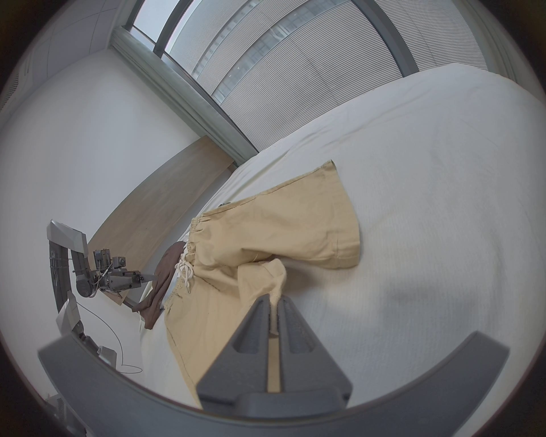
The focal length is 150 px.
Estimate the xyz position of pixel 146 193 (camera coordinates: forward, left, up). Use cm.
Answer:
(82.8, 87.9, 18.0)

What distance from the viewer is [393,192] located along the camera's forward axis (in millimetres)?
144

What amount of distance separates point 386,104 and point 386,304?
1.824 feet

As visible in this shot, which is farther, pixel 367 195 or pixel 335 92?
pixel 335 92

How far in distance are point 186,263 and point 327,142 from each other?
0.521m

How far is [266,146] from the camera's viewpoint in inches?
50.23

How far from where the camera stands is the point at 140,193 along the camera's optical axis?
0.799 metres

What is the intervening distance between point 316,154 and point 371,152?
17.4 cm

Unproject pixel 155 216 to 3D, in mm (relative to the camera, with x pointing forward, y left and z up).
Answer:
(847, 798, 17)

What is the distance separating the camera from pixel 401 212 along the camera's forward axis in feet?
0.401

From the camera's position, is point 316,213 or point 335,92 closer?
point 316,213

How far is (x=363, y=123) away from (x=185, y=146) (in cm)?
138.9

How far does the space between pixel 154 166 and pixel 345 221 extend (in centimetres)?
134.2

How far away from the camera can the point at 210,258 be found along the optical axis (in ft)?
0.975

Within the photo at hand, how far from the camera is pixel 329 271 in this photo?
14.2 cm

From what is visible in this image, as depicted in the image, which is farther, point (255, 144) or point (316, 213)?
point (255, 144)

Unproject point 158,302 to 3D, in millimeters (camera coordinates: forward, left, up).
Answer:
(361, 365, -266)

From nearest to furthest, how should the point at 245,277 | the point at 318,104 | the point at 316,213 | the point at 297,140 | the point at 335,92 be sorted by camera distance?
the point at 245,277 → the point at 316,213 → the point at 297,140 → the point at 335,92 → the point at 318,104

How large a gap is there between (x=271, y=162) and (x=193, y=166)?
2.809 ft

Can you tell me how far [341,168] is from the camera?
25.2cm

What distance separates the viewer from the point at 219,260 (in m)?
0.232

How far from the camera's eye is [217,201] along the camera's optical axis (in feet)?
2.764

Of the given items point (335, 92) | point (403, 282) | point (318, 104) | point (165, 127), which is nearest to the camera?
point (403, 282)
